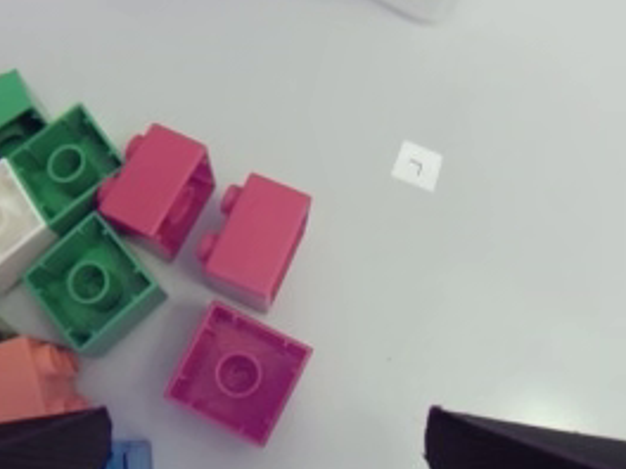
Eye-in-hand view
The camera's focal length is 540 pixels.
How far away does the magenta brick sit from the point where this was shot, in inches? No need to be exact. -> 6
